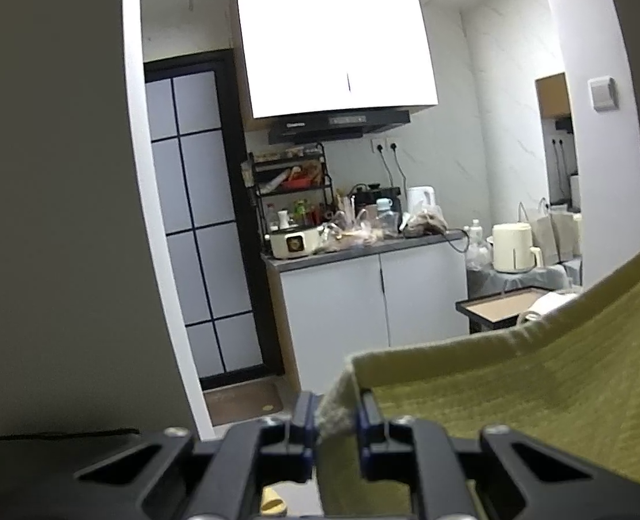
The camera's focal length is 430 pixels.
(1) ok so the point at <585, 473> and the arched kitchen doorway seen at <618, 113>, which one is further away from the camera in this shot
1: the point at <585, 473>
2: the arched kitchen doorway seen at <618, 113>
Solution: 2
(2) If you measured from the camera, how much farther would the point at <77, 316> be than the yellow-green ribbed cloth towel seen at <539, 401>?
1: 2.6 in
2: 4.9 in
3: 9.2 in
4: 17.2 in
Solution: 4
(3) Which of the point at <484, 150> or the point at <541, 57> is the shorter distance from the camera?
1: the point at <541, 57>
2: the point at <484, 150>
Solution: 1
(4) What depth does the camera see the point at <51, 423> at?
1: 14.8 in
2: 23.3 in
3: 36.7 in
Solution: 2
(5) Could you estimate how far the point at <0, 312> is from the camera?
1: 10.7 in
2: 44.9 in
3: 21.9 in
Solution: 3
